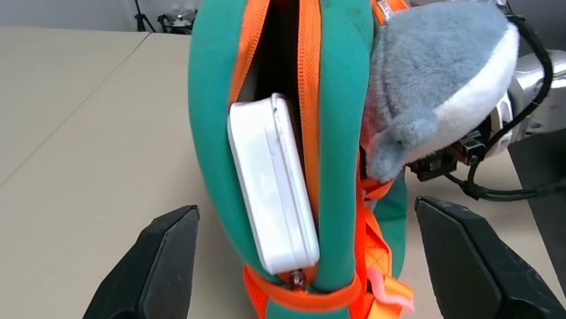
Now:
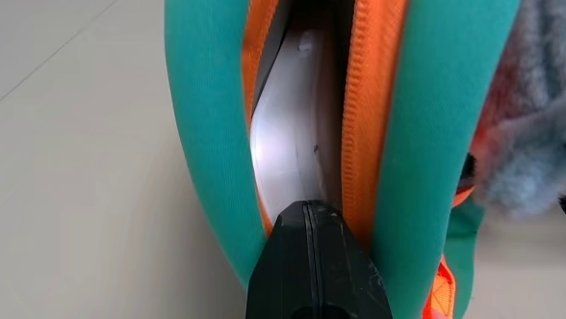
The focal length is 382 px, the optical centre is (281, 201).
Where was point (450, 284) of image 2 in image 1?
[387, 253]
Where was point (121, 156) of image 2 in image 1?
[133, 191]
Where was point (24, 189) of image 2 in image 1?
[58, 222]
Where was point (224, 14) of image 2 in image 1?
[217, 85]
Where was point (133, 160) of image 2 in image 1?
[143, 194]
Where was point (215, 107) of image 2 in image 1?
[215, 131]
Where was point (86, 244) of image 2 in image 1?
[113, 258]
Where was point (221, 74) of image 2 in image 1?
[217, 114]
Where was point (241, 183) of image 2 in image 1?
[232, 171]
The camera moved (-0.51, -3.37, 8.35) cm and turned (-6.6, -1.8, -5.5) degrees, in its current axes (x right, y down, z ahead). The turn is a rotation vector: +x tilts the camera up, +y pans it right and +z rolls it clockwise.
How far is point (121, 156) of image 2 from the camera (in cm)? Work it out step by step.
Match in image 1: (133, 191)
Lens distortion: small
Without the rotation = (133, 191) rotated by (6.6, 1.8, 5.5) degrees = (149, 133)
Parallax in x = 149 - 121 = 28 px
Pixels from centre = 149 - 281 = -132 px
Depth = (focal length × move right - pixels from centre × move ahead) / parallax = (382 × (-0.51) - (-132) × 8.35) / 28 = (-194.82 - (-1102.2)) / 28 = 907.38 / 28 = 32.4 cm
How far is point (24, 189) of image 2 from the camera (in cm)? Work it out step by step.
Match in image 1: (58, 222)
Lens distortion: small
Without the rotation = (58, 222) rotated by (6.6, 1.8, 5.5) degrees = (74, 157)
Parallax in x = 74 - 24 = 50 px
Pixels from centre = 74 - 281 = -207 px
Depth = (focal length × move right - pixels from centre × move ahead) / parallax = (382 × (-0.51) - (-207) × 8.35) / 50 = (-194.82 - (-1728.45)) / 50 = 1533.63 / 50 = 30.7 cm
